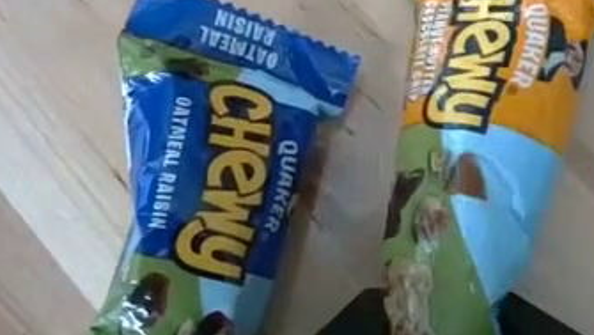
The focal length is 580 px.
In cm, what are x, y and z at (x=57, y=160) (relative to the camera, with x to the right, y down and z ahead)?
(-4.7, -0.1, 12.5)

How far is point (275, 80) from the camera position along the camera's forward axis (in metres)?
0.11

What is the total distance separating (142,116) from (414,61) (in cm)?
4.7

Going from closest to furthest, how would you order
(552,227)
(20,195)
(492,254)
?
(492,254) → (552,227) → (20,195)

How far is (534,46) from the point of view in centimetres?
8.9

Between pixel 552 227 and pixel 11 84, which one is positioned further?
pixel 11 84

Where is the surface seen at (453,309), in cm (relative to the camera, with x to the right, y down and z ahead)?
(2.3, 2.1, 8.0)

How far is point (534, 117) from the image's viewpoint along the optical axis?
0.282ft

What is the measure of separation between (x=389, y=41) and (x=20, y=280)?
0.09 meters

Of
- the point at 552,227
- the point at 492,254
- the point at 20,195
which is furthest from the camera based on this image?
the point at 20,195

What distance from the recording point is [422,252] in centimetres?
8.4

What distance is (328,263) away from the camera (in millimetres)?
110

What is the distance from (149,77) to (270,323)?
0.05 meters

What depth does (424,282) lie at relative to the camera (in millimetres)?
82

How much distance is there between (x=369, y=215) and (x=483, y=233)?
3.2 centimetres

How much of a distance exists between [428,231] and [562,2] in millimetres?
44

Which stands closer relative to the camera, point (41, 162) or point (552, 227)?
point (552, 227)

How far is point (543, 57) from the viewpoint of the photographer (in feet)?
0.29

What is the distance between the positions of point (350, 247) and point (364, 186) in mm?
12

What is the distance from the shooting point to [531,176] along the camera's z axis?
0.277 feet

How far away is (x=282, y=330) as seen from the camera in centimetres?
11.0

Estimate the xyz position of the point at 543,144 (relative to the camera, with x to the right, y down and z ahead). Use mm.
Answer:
(39, -4, 86)
